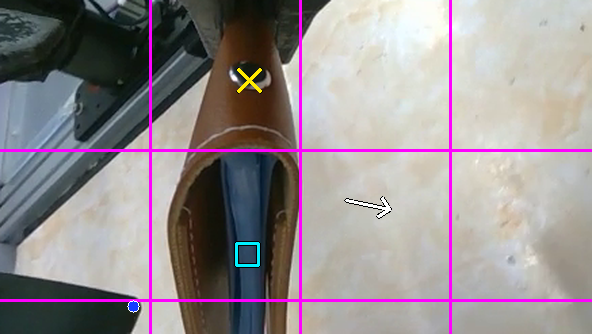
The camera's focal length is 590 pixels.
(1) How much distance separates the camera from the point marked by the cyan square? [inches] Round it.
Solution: around 4 inches
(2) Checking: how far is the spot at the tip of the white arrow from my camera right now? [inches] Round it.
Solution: around 12 inches
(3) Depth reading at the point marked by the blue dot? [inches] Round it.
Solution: around 7 inches
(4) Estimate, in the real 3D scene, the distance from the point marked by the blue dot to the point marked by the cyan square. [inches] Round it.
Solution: around 3 inches
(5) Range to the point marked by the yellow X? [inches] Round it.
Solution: around 4 inches
